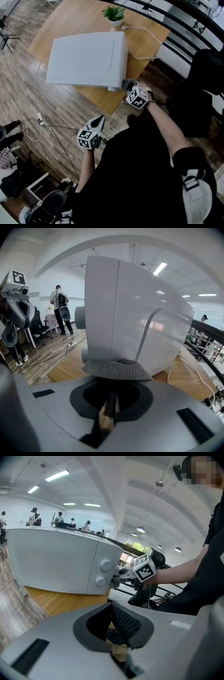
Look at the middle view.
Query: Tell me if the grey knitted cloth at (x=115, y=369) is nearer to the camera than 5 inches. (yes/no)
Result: yes
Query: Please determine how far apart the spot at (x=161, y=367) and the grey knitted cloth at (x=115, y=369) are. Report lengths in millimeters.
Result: 202 millimeters
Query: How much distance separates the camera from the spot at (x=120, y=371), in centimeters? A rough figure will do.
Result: 8 centimeters
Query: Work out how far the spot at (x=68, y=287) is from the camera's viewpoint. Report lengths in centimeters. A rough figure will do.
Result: 238 centimeters
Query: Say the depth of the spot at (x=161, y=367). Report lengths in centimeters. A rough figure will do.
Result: 18 centimeters
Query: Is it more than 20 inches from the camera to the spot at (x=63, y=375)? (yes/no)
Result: no
